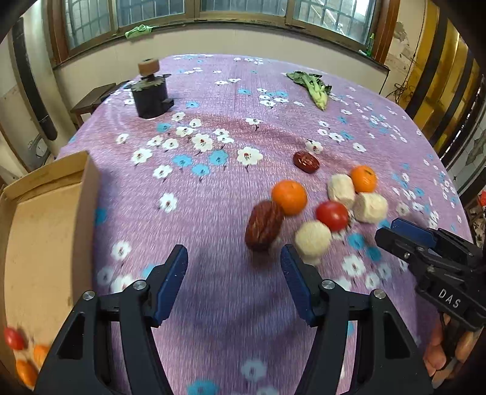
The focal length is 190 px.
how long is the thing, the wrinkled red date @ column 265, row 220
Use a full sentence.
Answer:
A ruler laid along the wrinkled red date @ column 265, row 220 would read about 1.7 in.
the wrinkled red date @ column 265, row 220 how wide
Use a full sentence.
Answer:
Edge to edge, the wrinkled red date @ column 265, row 220 spans 1.0 in.
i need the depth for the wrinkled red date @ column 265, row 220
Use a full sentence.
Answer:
From the viewpoint of this photo, the wrinkled red date @ column 265, row 220 is 5.6 in away.
